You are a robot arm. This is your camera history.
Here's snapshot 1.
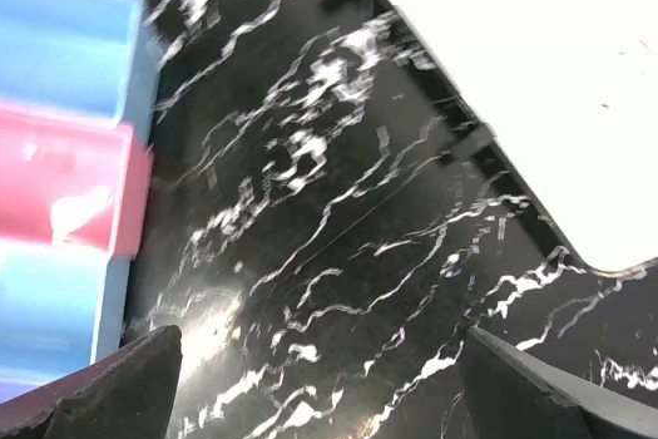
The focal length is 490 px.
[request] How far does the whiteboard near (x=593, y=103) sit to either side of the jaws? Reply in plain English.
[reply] Something like 17.6 cm right.
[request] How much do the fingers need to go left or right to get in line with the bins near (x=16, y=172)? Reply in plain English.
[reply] About 20.4 cm left, I think.
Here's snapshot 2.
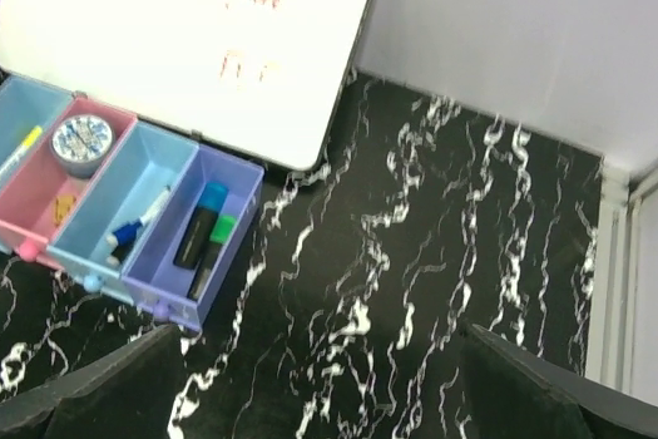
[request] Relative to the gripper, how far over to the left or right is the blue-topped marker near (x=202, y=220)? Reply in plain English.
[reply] Something like 12.8 cm left.
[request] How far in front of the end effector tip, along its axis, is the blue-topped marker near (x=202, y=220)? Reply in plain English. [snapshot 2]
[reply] Estimated 31.0 cm.
